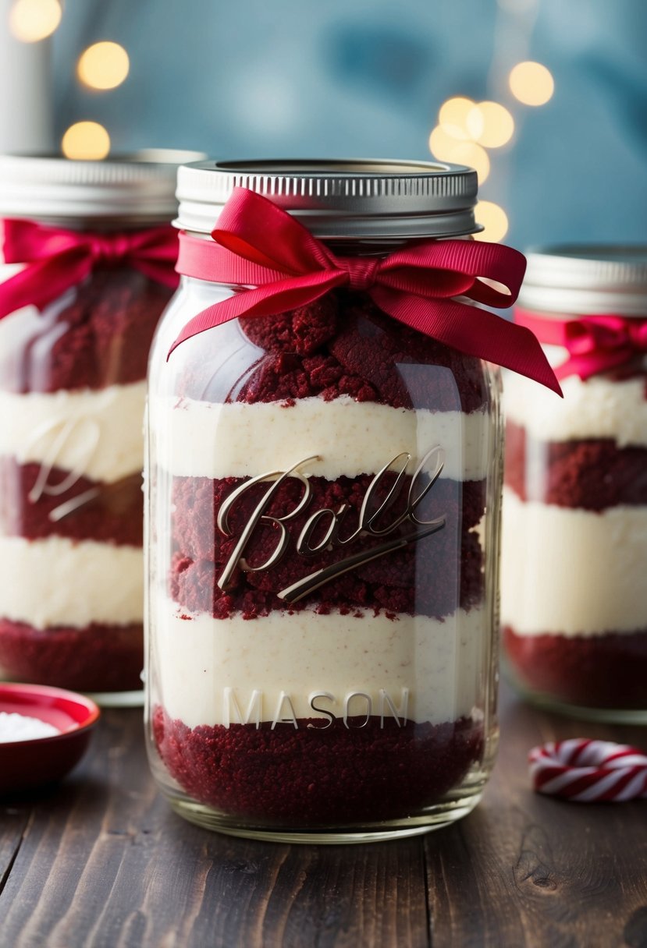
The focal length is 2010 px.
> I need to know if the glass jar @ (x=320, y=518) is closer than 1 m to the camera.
Yep.
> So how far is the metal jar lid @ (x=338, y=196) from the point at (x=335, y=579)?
0.098 m.
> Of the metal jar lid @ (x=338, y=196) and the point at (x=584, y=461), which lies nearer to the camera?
The metal jar lid @ (x=338, y=196).
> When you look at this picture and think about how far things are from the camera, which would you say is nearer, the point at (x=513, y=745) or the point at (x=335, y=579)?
The point at (x=335, y=579).
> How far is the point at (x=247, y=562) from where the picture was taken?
0.516 m.
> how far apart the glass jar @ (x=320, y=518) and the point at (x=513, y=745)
0.138 m.
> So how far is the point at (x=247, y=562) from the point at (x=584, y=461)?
0.140 m.
